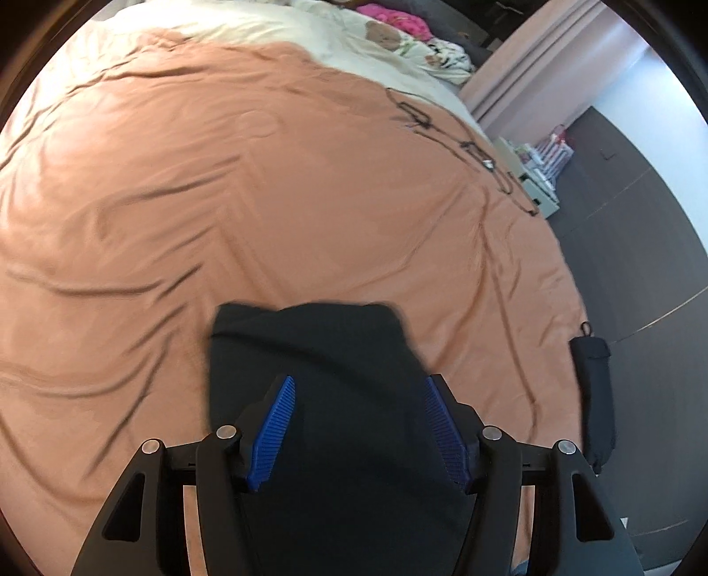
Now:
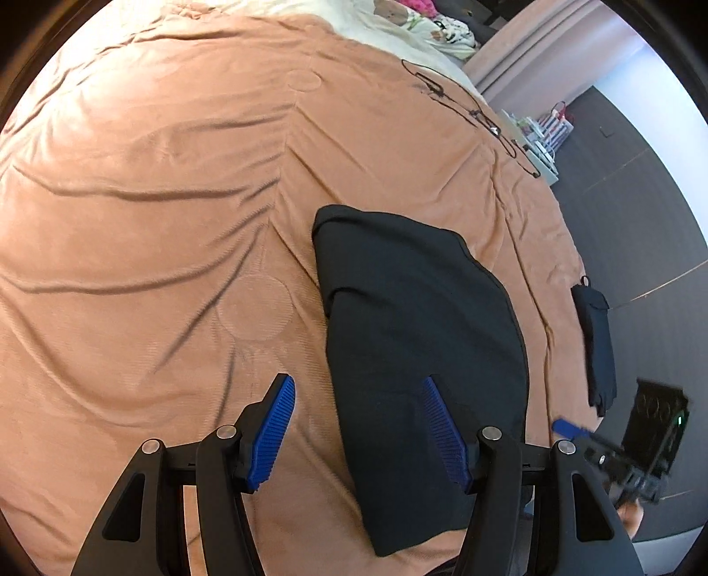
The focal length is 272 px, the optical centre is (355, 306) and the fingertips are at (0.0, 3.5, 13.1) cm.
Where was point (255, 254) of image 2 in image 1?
[164, 368]
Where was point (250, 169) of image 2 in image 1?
[172, 253]
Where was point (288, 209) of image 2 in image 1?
[201, 309]
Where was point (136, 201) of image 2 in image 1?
[61, 296]
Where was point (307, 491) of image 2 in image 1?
out of view
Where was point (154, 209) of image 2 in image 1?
[76, 306]
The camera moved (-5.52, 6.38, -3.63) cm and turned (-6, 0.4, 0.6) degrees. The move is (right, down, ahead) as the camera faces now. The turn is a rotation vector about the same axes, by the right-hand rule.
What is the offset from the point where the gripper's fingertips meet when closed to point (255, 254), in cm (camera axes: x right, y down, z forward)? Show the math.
Same point in image 1: (164, 368)
Lens distortion: too large to triangulate
Depth ≈ 18.1 cm
Right of the camera ≈ -7.0 cm
Down from the camera ≈ -3.7 cm
Offset = (right, down, depth) − fingertips = (-7.0, -3.7, 18.1) − (0.0, 3.5, 13.1) = (-7.0, -7.2, 5.0) cm
Between the fingers? no
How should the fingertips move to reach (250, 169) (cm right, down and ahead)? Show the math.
Same point in image 1: (172, 253)
Lens distortion: too large to triangulate
Depth ≈ 20.2 cm
Right of the camera ≈ -9.1 cm
Down from the camera ≈ -11.9 cm
Offset = (right, down, depth) − fingertips = (-9.1, -11.9, 20.2) − (0.0, 3.5, 13.1) = (-9.1, -15.4, 7.1) cm
Between the fingers? no
